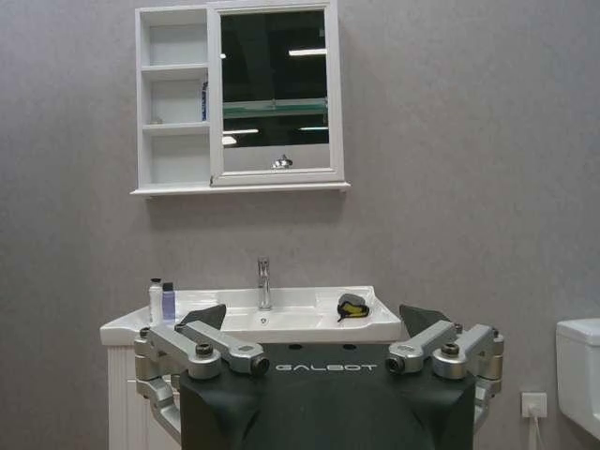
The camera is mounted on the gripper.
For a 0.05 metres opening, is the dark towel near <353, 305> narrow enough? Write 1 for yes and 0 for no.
0

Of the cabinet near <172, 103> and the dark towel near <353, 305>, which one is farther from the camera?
cabinet

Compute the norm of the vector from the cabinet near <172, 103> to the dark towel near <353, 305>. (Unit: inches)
40.2

